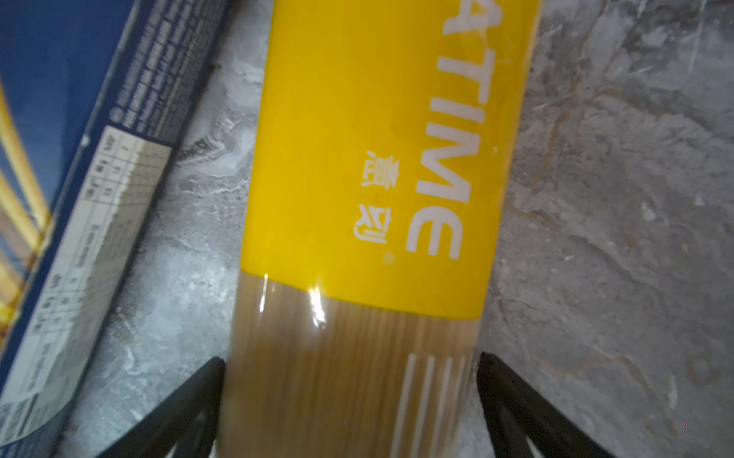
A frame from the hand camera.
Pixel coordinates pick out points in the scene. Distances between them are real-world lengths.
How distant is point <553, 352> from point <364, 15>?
about 12.8 centimeters
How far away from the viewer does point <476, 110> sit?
about 6.8 centimeters
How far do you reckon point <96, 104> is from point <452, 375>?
about 11.8 centimeters
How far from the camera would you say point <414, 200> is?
about 6.8 centimeters
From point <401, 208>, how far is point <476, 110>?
about 3.2 centimeters
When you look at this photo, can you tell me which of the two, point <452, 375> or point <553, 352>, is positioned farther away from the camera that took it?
point <553, 352>
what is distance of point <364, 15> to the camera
about 6.5 centimeters
